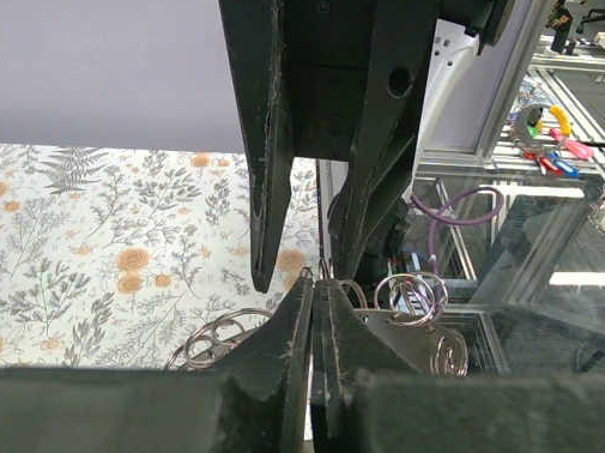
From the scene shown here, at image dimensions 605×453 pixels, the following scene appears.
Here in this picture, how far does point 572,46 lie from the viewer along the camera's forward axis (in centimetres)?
118.2

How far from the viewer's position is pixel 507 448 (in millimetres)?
29

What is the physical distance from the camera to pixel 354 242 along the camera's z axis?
167 millimetres

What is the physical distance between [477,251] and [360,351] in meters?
0.619

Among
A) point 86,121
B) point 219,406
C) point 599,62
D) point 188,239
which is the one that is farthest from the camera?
point 599,62

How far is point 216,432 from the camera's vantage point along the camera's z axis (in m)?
0.032

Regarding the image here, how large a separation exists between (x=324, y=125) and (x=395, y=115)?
49mm

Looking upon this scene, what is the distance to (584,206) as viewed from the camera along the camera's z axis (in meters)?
0.745

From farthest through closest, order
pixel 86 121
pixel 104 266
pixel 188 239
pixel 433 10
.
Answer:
pixel 86 121 → pixel 188 239 → pixel 104 266 → pixel 433 10

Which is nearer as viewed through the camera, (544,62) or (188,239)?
(188,239)

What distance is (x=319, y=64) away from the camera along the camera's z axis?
0.182 metres

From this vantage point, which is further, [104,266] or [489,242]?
[489,242]

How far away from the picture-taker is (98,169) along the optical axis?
73.6 cm

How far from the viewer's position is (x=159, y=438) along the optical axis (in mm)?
31

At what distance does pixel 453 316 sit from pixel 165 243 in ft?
1.262

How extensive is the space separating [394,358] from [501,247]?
641 mm

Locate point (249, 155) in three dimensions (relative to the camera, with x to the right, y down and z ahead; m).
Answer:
(-0.019, -0.026, 0.170)

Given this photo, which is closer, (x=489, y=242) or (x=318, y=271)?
(x=318, y=271)

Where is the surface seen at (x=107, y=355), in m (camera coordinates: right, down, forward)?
(-0.210, 0.138, 0.506)

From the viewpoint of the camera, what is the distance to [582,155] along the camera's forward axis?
84.5 cm

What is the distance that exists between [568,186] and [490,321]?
0.364 meters

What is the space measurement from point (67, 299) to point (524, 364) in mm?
539

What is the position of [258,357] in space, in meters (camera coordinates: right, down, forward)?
(-0.008, 0.023, 0.083)
